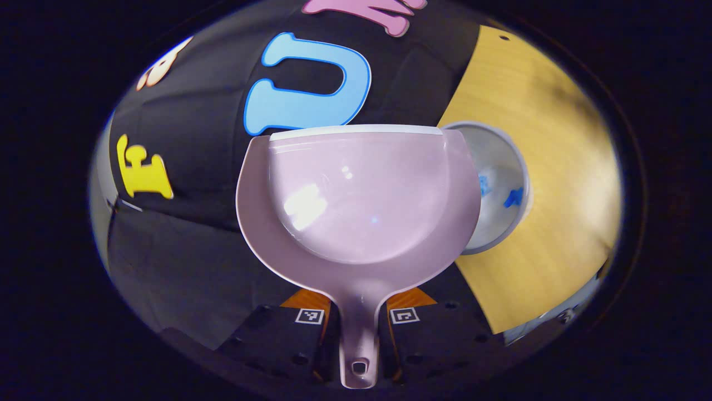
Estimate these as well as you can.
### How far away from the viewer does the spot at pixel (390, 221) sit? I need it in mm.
141 mm.

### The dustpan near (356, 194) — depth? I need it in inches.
5.6 in.

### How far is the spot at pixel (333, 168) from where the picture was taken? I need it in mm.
141 mm.

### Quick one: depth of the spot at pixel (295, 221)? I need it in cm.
14.4 cm.

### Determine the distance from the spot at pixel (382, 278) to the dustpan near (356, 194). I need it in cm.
7.6 cm.

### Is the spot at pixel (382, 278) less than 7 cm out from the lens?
No.

